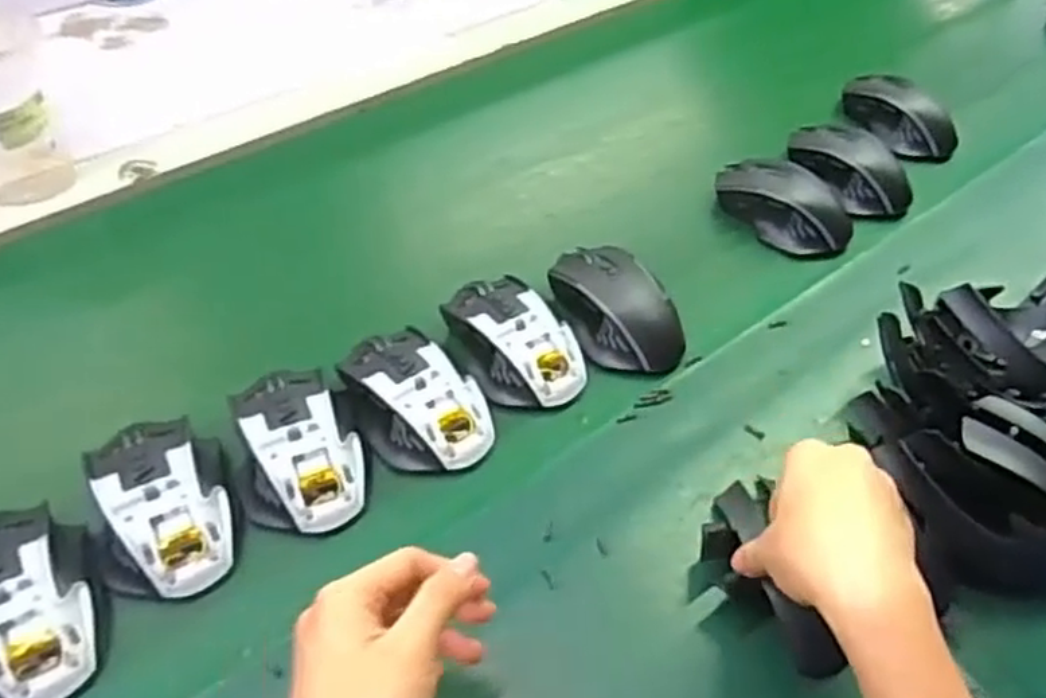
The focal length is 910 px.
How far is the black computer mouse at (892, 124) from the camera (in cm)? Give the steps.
Opposite edges: (850, 82), (952, 157)
Real span ≈ 11.7 cm
Span in pixels = √((952 − 850)² + (157 − 82)²) = 127 px
Depth = focal length × real span ÷ span in pixels = 910 × 11.7 ÷ 127 = 83.8 cm
